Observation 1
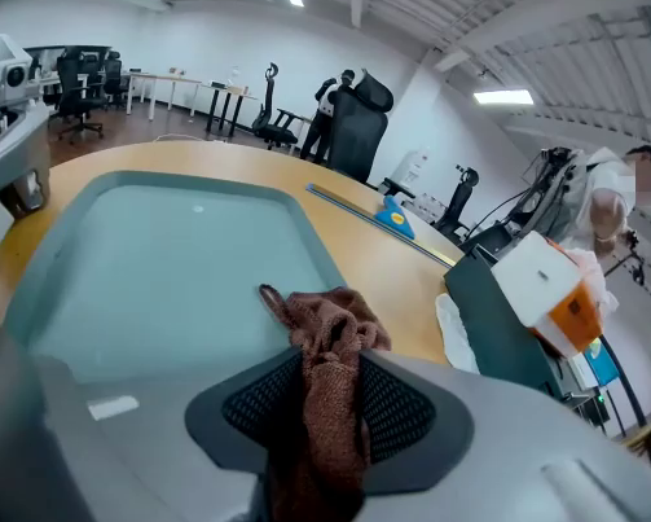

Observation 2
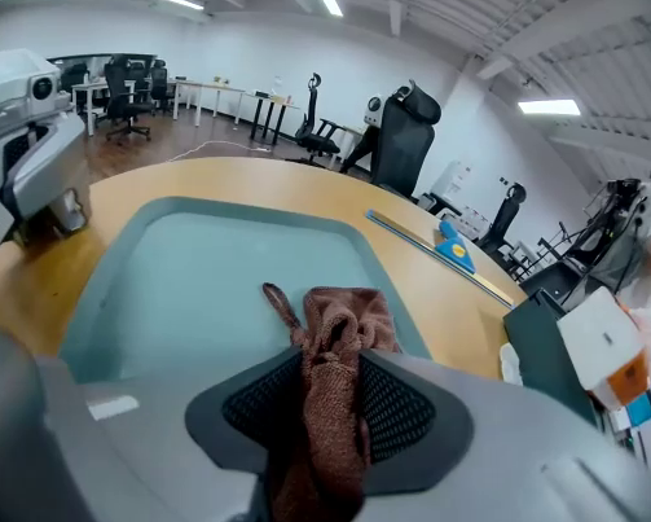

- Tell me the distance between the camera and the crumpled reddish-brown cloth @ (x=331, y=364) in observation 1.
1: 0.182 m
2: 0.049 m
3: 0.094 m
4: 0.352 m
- 3
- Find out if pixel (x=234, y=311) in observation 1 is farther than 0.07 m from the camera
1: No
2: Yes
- 2
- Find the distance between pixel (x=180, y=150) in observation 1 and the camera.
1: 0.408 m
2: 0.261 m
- 2
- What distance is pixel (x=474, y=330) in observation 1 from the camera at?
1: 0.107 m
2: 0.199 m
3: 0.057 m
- 2
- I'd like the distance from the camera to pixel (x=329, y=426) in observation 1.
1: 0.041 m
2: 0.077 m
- 2
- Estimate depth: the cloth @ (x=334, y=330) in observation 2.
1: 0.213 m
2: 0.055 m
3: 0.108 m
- 3
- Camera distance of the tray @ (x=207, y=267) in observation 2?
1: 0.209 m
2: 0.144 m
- 2
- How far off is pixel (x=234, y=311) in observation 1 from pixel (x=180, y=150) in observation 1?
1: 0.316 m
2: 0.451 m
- 1
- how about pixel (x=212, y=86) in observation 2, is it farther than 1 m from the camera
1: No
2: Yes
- 2
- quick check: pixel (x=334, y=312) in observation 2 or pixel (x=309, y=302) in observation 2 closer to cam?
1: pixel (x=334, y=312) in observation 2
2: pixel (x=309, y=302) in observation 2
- 1
